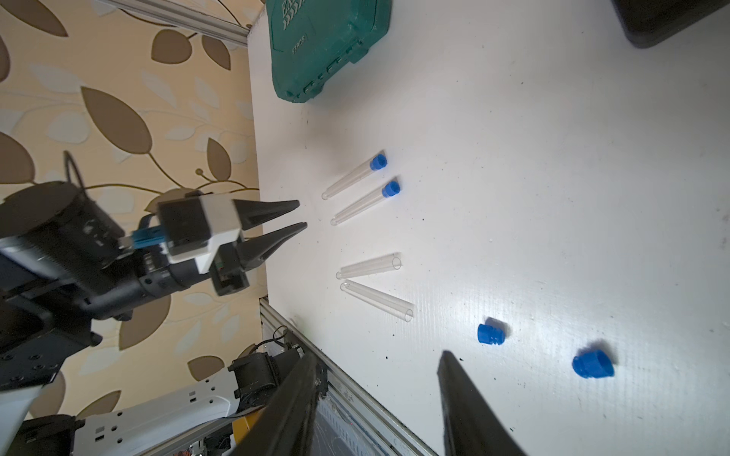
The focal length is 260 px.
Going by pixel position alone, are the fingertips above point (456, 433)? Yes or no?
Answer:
Yes
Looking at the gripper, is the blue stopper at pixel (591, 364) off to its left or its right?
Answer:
Right
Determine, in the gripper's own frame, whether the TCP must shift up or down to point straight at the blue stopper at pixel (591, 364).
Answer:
Down
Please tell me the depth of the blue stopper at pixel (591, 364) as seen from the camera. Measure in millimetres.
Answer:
~181 millimetres
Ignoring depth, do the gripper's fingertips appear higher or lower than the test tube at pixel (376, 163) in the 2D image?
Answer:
Lower
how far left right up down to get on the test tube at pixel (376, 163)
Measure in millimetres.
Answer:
Right: 4 millimetres and up: 7 millimetres
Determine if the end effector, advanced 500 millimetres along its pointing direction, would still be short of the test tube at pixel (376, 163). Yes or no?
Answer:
No
